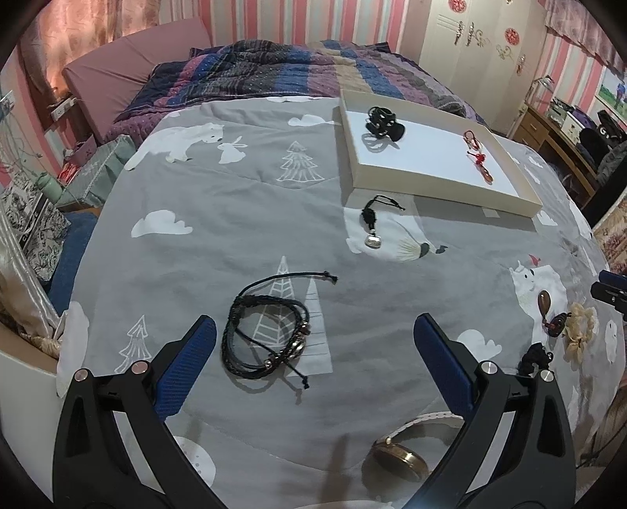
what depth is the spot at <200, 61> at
around 1.079 metres
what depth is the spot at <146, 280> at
around 0.183 metres
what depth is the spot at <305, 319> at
around 0.175 metres
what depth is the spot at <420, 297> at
around 0.198 metres
